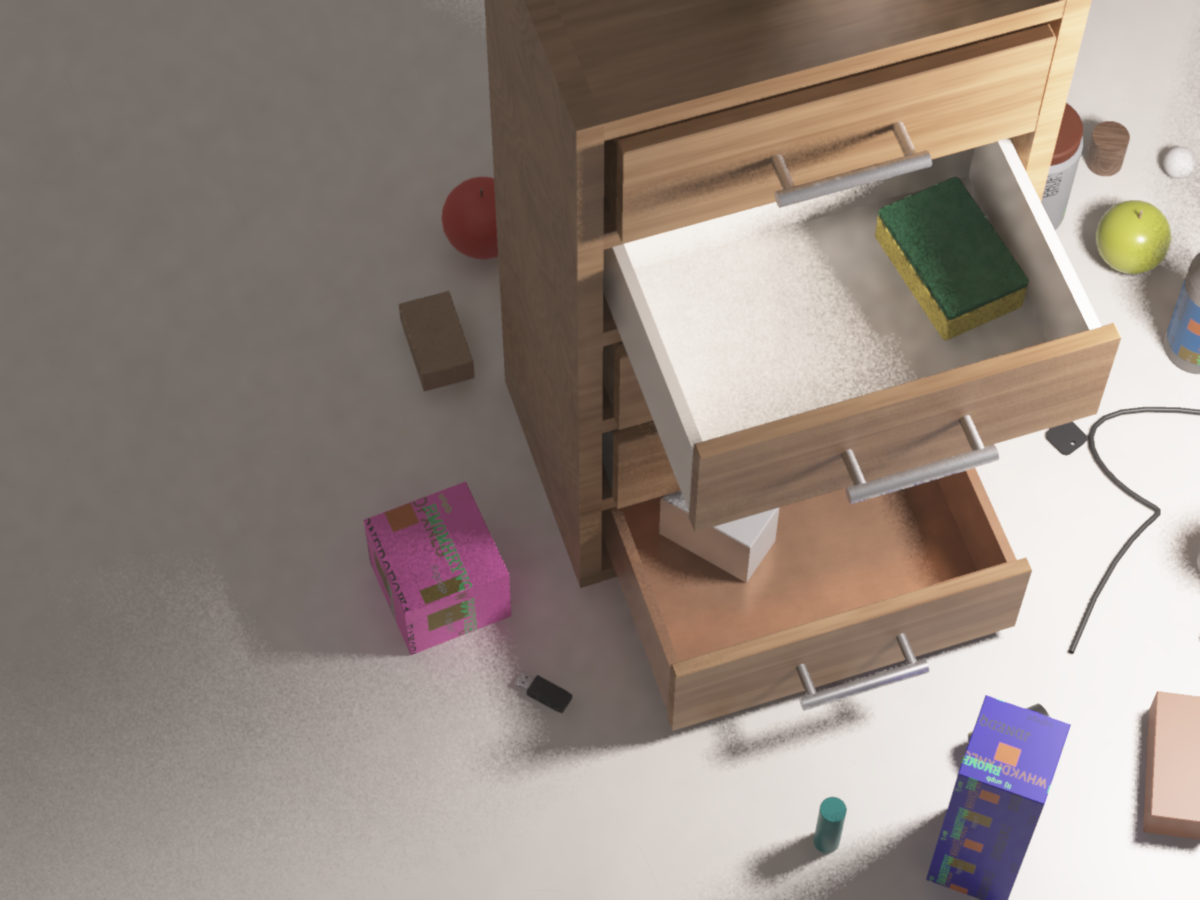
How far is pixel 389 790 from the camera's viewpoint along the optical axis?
7.054 ft

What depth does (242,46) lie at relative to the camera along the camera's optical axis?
2499mm

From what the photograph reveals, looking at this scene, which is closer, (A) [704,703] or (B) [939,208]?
(B) [939,208]

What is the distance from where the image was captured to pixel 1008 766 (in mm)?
1933

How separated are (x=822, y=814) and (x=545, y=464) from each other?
1.219 ft

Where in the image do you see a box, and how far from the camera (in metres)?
(438,567), 2.157 metres

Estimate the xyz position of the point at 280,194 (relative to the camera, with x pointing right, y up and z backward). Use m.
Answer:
(-0.280, 0.224, -2.421)

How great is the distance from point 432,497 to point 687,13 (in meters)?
0.58

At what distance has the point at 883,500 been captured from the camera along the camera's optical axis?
2.25m

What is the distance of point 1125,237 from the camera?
233.8 centimetres

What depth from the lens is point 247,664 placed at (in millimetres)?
2202

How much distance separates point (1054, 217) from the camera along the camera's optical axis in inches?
93.41

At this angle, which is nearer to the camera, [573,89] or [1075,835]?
[573,89]

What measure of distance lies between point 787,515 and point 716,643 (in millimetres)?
129

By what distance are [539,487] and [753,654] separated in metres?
0.29

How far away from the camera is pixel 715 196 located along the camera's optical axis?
1.78 metres

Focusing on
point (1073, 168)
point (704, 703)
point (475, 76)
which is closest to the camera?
point (704, 703)

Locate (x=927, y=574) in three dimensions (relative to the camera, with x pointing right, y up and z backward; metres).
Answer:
(0.263, -0.100, -2.219)
